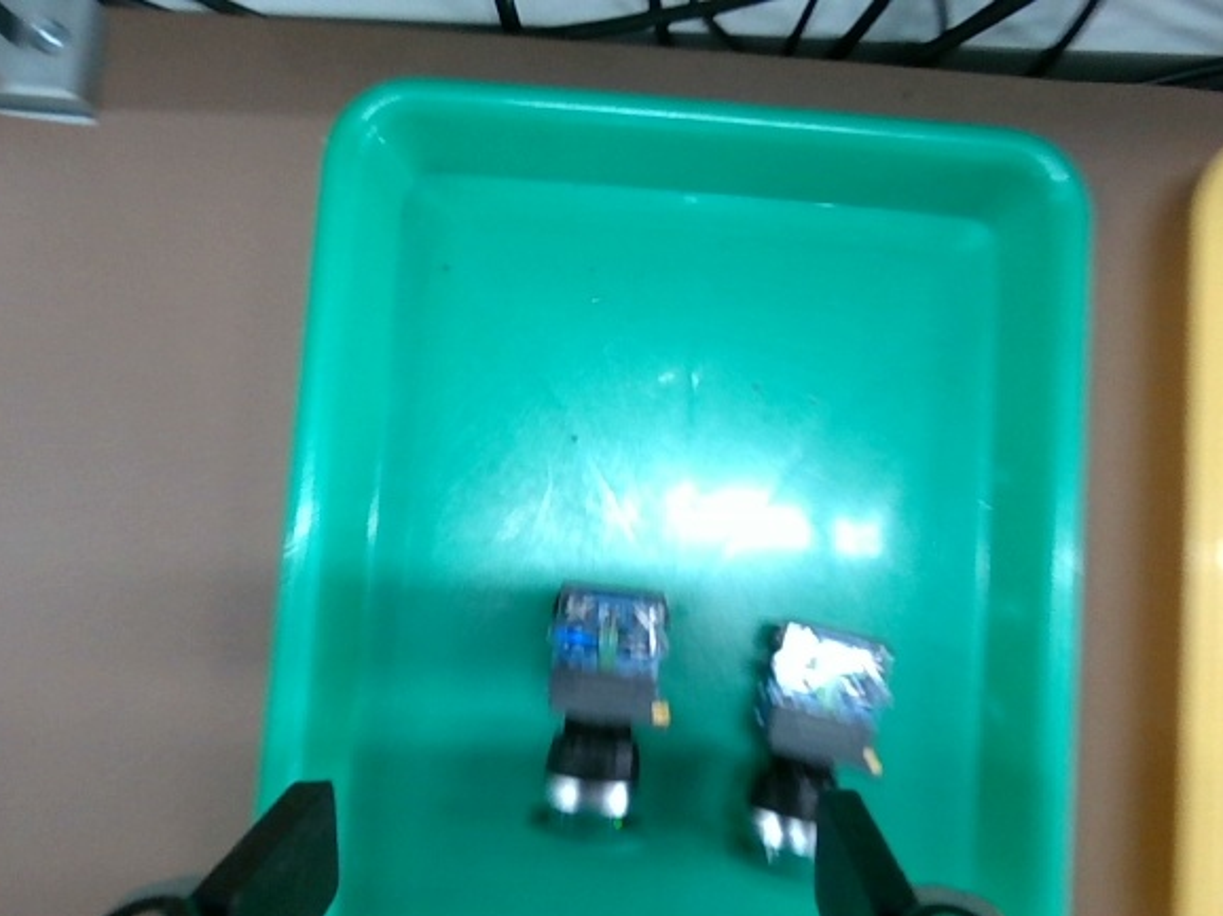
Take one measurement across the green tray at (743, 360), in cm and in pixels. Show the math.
Real size ≈ 25.0 cm
Edge pixels: (287, 544), (1077, 574)
Size in the image = √((1077 − 287)² + (574 − 544)²) = 791 px
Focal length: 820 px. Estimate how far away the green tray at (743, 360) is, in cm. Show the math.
Distance from the camera = focal length × real size ÷ size in the image = 820 × 25.0 ÷ 791 = 25.9 cm
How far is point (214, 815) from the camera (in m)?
0.269
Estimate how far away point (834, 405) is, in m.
0.286
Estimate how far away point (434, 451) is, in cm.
28.1
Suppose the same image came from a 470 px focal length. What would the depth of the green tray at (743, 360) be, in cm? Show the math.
Distance from the camera = focal length × real size ÷ size in the image = 470 × 25.0 ÷ 791 = 14.9 cm
